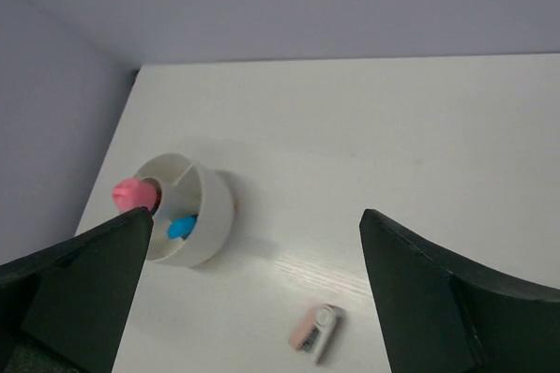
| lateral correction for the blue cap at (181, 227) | Left. |
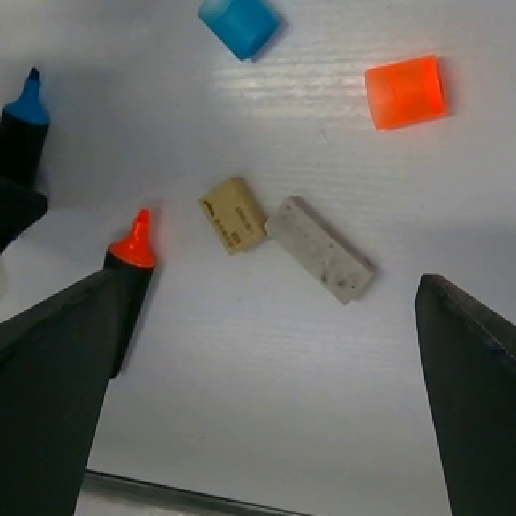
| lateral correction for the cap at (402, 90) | Right. |
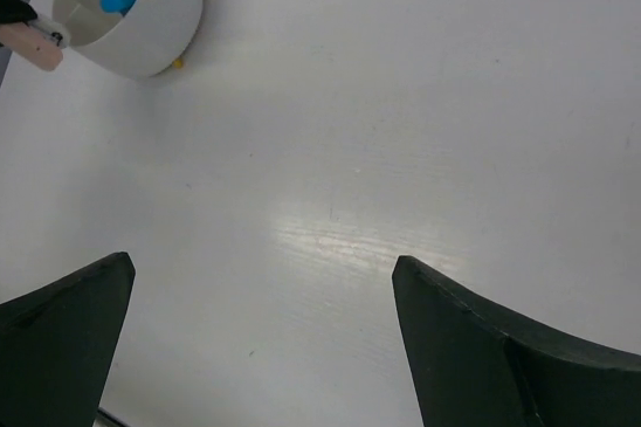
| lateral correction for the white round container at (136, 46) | Left. |
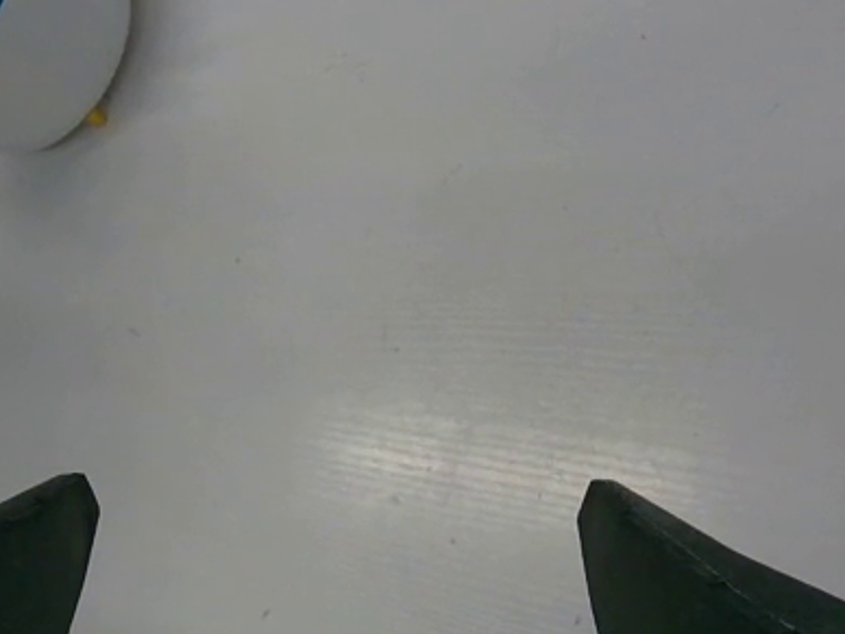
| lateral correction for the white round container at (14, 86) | Left. |
